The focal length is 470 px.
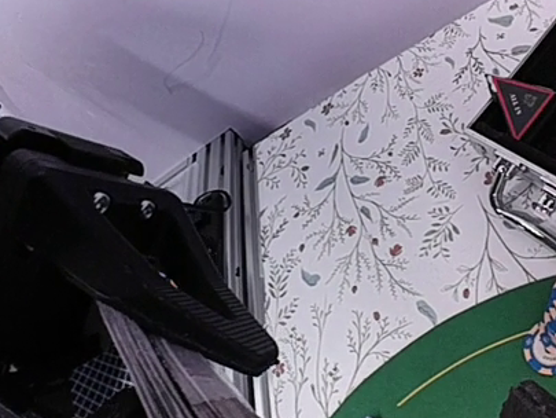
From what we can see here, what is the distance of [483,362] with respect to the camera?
294 mm

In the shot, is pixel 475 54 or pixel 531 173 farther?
pixel 475 54

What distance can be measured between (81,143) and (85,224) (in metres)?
0.05

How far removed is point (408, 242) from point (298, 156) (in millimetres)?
204

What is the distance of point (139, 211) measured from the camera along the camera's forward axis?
141mm

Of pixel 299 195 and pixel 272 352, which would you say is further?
pixel 299 195

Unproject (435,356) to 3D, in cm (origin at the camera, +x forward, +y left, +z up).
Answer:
(32.0, -11.4, -11.0)

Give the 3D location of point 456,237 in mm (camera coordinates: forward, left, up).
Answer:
(361, -145, -24)

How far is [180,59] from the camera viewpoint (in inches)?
23.51

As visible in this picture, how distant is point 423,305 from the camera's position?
1.152 feet

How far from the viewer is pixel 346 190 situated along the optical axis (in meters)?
0.47

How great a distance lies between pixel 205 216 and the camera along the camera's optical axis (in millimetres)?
588

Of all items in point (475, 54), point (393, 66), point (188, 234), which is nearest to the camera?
point (188, 234)

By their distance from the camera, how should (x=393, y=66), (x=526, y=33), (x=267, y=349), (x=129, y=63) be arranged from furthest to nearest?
(x=129, y=63)
(x=393, y=66)
(x=526, y=33)
(x=267, y=349)

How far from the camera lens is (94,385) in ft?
0.48

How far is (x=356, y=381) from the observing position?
1.160ft

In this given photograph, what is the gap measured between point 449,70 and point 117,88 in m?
0.45

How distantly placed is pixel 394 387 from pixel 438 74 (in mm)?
323

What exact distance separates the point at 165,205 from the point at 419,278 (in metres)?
0.27

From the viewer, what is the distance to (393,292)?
375 millimetres

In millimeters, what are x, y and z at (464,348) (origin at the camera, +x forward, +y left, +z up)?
(308, -132, -102)

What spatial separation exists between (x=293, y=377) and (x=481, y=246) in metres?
0.20
